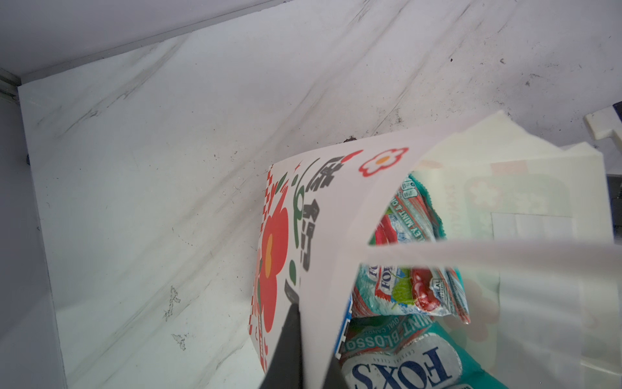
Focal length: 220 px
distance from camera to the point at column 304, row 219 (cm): 10.0
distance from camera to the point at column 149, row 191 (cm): 36.0
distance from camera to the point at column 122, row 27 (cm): 37.8
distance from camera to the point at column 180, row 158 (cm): 36.6
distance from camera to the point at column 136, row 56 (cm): 38.7
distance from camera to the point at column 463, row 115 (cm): 37.5
